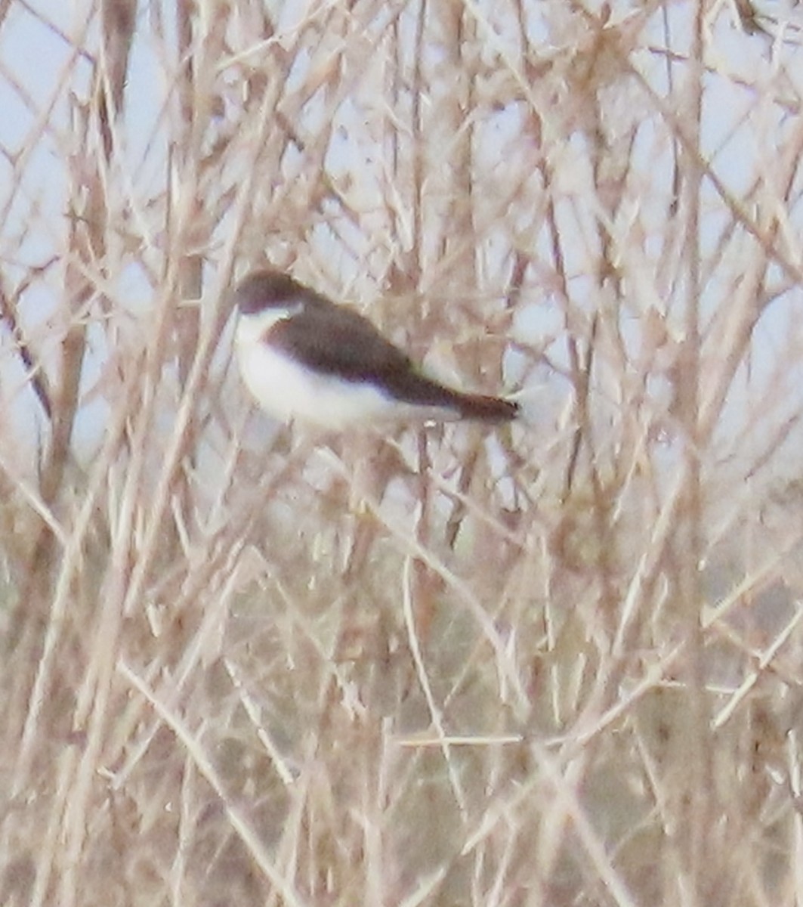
Operator: How far from the camera would you say the bird is? Use a full sentence.
Robot: From where the picture was taken, the bird is about 100.9 cm away.
Operator: Estimate the distance between the camera and the point at [504, 551]. Use a full sentence.
Robot: The distance between the camera and the point at [504, 551] comes out to 102.6 cm.
Operator: So how far away from us is the point at [322, 263] in this picture? Use a full sentence.
Robot: The range from the camera to the point at [322, 263] is 105.9 cm.
